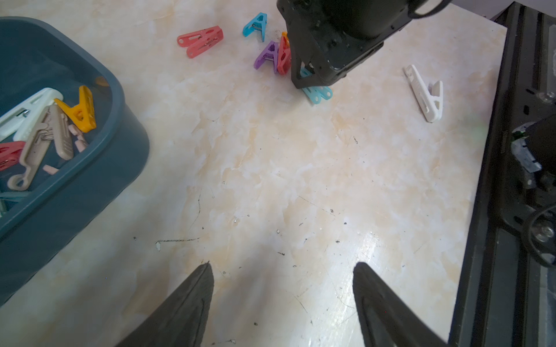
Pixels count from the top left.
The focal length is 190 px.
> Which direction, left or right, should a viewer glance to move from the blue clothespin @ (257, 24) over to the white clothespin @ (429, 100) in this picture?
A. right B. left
A
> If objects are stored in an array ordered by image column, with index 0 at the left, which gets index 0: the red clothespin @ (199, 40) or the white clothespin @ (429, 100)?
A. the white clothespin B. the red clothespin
B
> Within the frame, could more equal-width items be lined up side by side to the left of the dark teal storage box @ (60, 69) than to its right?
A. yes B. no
B
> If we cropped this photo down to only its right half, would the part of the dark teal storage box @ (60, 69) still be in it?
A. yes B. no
B
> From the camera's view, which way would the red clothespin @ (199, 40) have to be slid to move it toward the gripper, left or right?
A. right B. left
A
